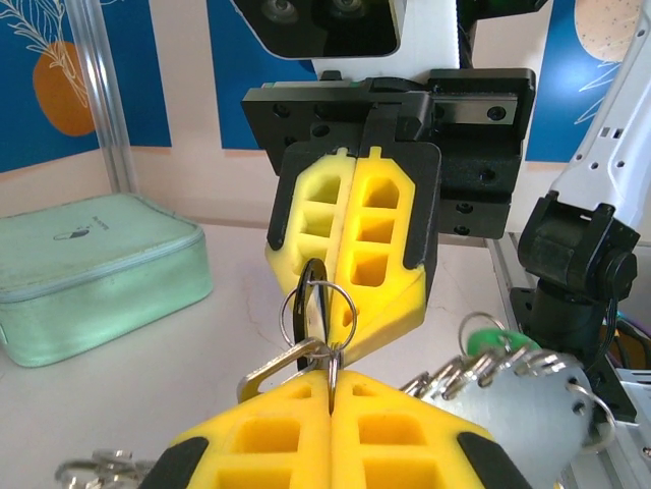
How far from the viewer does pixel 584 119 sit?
0.594m

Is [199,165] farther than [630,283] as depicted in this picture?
Yes

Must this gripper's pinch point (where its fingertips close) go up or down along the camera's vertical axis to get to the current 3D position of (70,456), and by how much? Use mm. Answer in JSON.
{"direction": "down", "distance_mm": 128}

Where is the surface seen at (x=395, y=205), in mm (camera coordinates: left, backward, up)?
(-21, -124, 12)

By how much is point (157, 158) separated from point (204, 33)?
26.4cm

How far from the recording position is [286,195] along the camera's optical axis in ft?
0.426

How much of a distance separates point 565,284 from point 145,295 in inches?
16.55

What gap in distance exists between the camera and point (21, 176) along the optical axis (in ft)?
2.117

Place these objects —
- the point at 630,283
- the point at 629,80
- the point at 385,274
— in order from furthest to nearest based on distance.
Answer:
the point at 630,283
the point at 629,80
the point at 385,274

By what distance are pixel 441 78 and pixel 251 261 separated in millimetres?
502

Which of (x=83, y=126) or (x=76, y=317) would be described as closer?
(x=76, y=317)

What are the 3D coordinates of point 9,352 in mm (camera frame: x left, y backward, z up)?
(315, -393, -108)

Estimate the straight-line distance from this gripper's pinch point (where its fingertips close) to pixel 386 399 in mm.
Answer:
21

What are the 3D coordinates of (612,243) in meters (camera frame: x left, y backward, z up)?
(-0.236, -0.326, 0.000)

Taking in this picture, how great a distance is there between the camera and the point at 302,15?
11.1 cm

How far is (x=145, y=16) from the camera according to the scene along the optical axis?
70.6 cm

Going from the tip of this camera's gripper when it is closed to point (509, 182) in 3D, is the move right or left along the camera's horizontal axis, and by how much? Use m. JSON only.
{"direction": "right", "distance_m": 0.065}

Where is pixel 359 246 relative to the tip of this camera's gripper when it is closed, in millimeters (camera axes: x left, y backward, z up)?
(-8, -24, 34)

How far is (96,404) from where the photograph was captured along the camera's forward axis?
34.9 cm

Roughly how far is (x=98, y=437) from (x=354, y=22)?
1.167 ft

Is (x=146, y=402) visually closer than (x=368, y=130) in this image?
No

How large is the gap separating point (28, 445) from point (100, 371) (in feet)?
0.275

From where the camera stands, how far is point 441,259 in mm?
601

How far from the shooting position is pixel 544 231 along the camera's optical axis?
0.351 m

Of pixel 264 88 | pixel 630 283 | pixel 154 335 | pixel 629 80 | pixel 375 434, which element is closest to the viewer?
pixel 375 434

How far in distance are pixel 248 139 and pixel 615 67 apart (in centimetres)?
58.6

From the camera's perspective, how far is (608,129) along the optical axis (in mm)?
320
